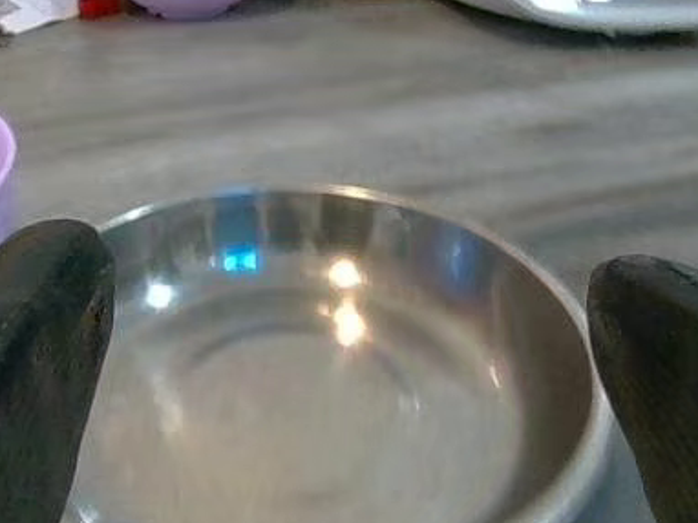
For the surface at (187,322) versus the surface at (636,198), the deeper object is the surface at (636,198).
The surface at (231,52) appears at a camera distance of 49.8 cm.
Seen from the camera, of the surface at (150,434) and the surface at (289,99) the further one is the surface at (289,99).
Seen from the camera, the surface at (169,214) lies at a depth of 24.5 cm.
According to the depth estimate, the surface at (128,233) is 23.5 cm from the camera.
